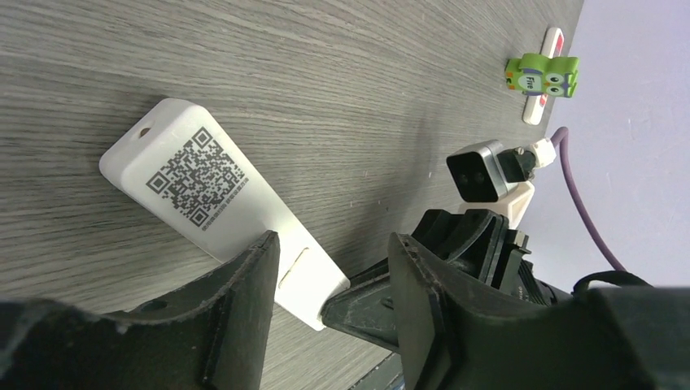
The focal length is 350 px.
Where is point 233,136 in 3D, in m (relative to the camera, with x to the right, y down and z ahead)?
(-0.047, -0.025, 0.148)

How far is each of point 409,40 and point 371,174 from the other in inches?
3.63

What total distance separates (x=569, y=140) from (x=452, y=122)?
530mm

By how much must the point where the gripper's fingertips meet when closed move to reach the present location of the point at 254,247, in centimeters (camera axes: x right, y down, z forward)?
(-2.8, -0.1, -2.9)

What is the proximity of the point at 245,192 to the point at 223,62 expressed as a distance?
2.02 inches

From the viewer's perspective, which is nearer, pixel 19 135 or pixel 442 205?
pixel 19 135

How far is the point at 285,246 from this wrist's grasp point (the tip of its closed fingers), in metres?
0.027

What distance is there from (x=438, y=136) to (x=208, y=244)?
235 millimetres

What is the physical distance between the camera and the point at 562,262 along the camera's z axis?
0.750 metres

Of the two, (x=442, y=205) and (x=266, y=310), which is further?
(x=442, y=205)

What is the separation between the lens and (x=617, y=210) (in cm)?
67.5

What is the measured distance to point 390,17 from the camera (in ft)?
0.685

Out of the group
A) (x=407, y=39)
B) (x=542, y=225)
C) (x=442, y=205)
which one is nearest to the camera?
(x=407, y=39)

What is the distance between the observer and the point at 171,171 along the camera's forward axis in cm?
10.6

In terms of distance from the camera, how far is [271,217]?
0.146 meters

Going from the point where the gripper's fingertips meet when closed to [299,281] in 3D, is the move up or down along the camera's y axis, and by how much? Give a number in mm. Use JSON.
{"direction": "down", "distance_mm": 24}

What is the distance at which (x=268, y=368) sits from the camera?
208 millimetres

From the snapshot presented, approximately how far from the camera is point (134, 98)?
0.376ft

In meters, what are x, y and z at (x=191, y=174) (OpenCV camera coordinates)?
(-0.049, -0.007, 0.111)

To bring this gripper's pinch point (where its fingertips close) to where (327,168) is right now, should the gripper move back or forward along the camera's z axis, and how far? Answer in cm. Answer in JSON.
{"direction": "forward", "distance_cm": 5.3}

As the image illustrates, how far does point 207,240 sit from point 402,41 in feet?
0.576

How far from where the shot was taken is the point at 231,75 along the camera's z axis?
0.458ft

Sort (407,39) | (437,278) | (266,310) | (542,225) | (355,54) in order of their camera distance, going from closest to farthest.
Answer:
(437,278) < (266,310) < (355,54) < (407,39) < (542,225)

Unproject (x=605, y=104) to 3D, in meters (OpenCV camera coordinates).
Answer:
(0.502, -0.177, 0.669)

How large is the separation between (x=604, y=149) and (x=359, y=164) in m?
0.675

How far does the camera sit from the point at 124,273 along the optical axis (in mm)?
127

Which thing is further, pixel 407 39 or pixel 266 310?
pixel 407 39
